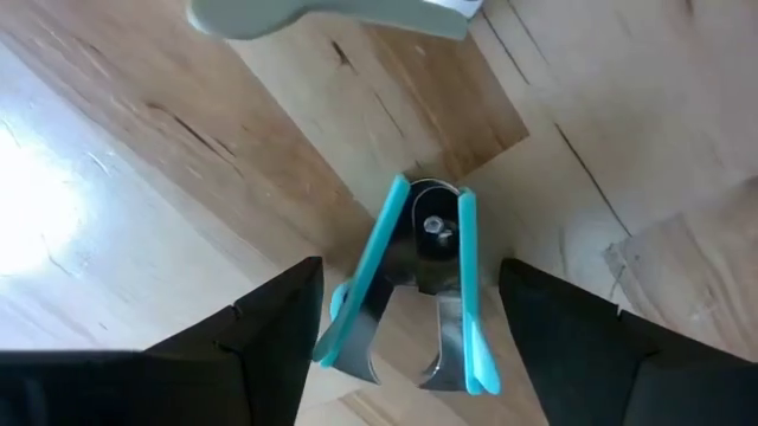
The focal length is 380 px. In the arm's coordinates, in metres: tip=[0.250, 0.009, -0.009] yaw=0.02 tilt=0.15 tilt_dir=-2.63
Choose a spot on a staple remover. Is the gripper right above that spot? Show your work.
Staple remover: at (417, 290)
Going straight down, the gripper lands at: (417, 283)
Error right in the picture: about 0.000 m
Error up in the picture: about 0.001 m
Picture right, in the arm's axes = (cos(yaw), sin(yaw)) = (cos(0.02), sin(0.02)) = (1.000, 0.020)
Picture up, in the arm's axes = (-sin(yaw), cos(yaw)) = (-0.020, 1.000)
Move = error right * picture right + error up * picture up = 0.000 * (1.000, 0.020) + 0.001 * (-0.020, 1.000) = (0.000, 0.001) m
Target = tip + move = (0.250, 0.009) + (0.000, 0.001) = (0.250, 0.010) m
Distance to move = sqrt(0.000^2 + 0.001^2) = 0.001 m
Lined up (within 0.02 m)? 0.001 < 0.02, so yes
